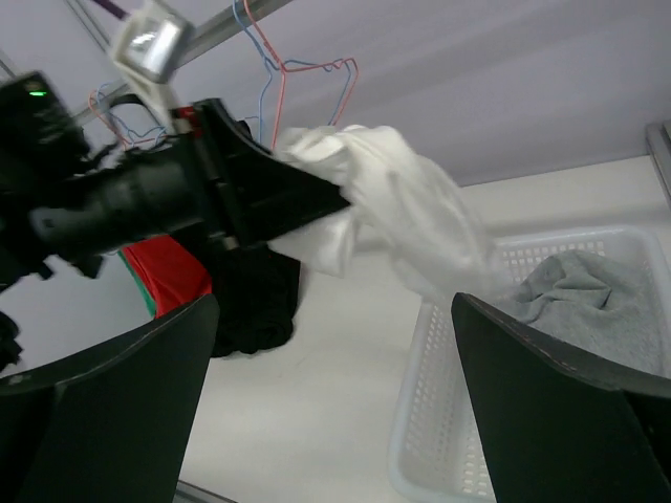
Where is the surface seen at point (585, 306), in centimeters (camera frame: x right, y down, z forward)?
(28.4, 5.7, 46.3)

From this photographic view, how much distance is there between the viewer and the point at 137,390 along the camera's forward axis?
9.3 centimetres

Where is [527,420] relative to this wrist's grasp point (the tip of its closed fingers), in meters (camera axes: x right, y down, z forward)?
(0.045, 0.020, -0.056)

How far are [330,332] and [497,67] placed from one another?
0.57 metres

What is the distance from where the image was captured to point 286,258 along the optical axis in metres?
0.84

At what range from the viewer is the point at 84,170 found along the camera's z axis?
0.26m

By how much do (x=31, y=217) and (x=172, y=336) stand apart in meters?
0.23

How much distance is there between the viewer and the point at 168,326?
111mm

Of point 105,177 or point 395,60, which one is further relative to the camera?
point 395,60

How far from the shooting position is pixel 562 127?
0.77 m

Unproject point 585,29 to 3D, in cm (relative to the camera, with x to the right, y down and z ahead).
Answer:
(40.6, -37.0, 66.1)

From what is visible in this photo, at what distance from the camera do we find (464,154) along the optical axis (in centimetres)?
88.6

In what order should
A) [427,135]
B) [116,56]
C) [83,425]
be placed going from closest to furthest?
[83,425], [116,56], [427,135]

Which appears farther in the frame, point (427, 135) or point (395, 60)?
point (427, 135)

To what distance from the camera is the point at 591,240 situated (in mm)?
509

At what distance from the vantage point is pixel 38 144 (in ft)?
0.78

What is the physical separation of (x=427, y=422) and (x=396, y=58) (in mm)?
673

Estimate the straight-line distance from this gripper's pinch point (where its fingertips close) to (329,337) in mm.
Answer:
597

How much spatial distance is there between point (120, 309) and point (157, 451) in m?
1.03

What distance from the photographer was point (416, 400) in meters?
0.46

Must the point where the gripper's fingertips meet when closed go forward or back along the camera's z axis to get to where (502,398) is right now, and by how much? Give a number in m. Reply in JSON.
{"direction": "back", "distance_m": 0.042}

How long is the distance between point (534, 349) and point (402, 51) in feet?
2.68

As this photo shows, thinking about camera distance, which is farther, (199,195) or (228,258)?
(228,258)

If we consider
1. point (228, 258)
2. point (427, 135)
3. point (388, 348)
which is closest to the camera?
point (388, 348)

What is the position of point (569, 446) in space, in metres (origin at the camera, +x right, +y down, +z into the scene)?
(0.044, 0.036, 0.076)

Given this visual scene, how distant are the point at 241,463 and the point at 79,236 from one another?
474 millimetres

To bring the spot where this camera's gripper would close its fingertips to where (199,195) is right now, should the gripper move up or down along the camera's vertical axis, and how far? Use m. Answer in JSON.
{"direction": "up", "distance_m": 0.057}
